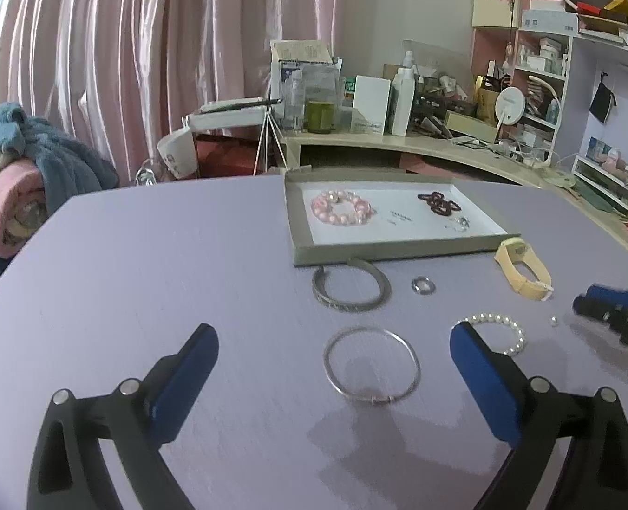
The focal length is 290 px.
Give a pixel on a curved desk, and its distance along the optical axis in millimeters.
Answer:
[429, 143], 838 millimeters

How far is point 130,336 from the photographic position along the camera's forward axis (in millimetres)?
205

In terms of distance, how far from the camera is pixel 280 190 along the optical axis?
1.430 feet

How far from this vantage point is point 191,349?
0.09 m

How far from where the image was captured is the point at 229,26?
0.74m

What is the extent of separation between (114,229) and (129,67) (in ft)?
2.81

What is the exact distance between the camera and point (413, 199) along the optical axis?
1.399 feet

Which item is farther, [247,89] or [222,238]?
[247,89]

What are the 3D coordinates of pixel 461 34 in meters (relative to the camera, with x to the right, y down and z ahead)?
(0.670, -1.045, 0.905)

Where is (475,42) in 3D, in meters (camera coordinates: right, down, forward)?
(0.761, -1.033, 0.923)

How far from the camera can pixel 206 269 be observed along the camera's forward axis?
0.923ft

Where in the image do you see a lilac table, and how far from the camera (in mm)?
(151,270), 275 mm

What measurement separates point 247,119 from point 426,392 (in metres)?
0.69

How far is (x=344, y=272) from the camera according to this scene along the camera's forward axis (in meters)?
0.28

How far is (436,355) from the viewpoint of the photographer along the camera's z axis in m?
0.20

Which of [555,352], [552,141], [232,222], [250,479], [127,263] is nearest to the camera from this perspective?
[250,479]

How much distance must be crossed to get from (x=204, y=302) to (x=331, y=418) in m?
0.15

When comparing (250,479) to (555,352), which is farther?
(555,352)

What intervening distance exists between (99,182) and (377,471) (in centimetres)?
123.3

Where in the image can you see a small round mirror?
(511,106)
